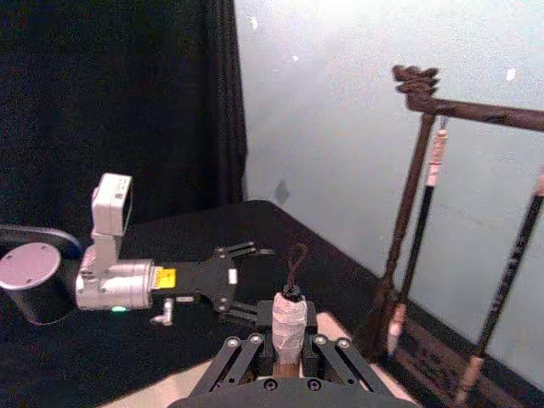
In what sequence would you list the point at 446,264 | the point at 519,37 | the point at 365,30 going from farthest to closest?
the point at 365,30, the point at 446,264, the point at 519,37

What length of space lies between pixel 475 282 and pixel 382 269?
0.174m

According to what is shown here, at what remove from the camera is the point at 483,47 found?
39.0 centimetres

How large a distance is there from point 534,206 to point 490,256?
239 millimetres

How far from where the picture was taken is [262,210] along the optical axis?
2.865 ft

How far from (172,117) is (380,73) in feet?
1.828

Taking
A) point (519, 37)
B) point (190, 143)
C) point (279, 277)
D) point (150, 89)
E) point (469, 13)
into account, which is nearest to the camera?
point (519, 37)

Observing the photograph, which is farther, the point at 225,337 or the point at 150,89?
the point at 150,89

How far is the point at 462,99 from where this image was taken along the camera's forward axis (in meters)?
0.423

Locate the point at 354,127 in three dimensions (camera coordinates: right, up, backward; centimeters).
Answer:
(15.1, 13.8, -59.6)

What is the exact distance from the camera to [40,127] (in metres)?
0.726

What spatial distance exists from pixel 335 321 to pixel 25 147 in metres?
0.734

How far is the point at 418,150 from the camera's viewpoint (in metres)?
0.313

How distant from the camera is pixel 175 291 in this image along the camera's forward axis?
0.375 m

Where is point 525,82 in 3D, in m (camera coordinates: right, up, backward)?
(0.279, 0.134, -0.362)

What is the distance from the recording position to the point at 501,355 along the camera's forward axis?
453 mm

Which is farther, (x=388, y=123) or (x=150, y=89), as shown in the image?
(x=150, y=89)

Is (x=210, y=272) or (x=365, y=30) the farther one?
(x=365, y=30)

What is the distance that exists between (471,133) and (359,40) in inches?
9.51

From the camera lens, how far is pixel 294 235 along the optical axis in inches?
29.76

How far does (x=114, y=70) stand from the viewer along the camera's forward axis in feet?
2.514

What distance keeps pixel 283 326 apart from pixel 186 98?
850 millimetres

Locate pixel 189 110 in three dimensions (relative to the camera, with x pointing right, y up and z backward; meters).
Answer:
(-0.217, 0.253, -0.896)
